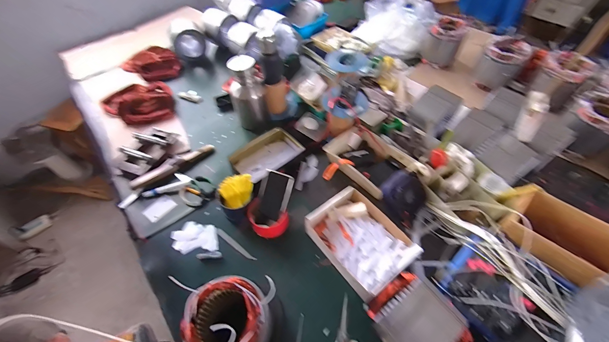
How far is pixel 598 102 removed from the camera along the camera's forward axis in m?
0.84

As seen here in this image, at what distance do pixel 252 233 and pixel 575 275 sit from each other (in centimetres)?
77.1

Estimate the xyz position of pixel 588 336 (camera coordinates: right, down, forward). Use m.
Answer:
(0.475, 0.278, 0.444)

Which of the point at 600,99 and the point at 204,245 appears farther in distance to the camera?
the point at 600,99

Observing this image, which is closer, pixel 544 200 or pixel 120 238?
pixel 544 200

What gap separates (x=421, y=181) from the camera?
2.523 ft

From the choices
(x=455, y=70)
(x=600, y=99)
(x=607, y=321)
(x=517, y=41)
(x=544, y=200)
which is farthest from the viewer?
(x=455, y=70)

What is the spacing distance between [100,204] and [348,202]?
1.77 m

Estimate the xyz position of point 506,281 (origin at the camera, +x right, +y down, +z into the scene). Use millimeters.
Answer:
(435, 239, 571)

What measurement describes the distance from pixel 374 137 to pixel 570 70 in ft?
2.55

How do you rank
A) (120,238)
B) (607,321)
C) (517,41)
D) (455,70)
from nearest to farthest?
(607,321) → (517,41) → (455,70) → (120,238)

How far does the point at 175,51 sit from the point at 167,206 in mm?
799

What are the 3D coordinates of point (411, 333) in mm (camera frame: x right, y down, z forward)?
(196, 298, 486)

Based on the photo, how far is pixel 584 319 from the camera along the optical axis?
0.47m

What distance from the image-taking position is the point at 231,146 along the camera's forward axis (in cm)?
98.3

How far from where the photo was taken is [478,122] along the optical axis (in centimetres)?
82.8

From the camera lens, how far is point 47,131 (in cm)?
161.6

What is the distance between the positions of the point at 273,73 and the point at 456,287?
0.83 metres

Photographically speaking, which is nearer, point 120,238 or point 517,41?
point 517,41

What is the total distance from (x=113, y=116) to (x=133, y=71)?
325 millimetres

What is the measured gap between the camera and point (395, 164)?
0.86m

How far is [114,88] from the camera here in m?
1.25

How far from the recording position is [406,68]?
1.23 meters
